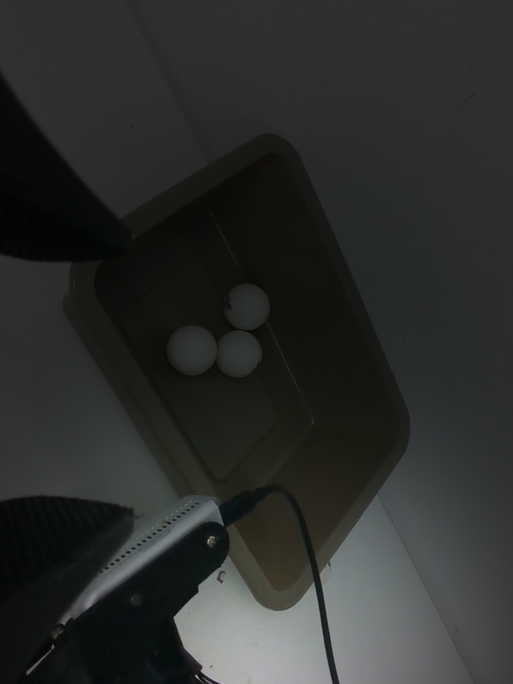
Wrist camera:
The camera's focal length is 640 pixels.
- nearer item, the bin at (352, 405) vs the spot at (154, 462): the spot at (154, 462)
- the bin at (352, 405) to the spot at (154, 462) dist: 7.6 inches
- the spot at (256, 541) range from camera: 20.6 inches
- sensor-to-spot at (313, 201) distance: 19.8 inches
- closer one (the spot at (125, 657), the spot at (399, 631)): the spot at (125, 657)
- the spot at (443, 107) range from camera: 16.1 inches
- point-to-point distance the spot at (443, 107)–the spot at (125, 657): 14.1 inches
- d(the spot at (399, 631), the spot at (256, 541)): 12.1 inches
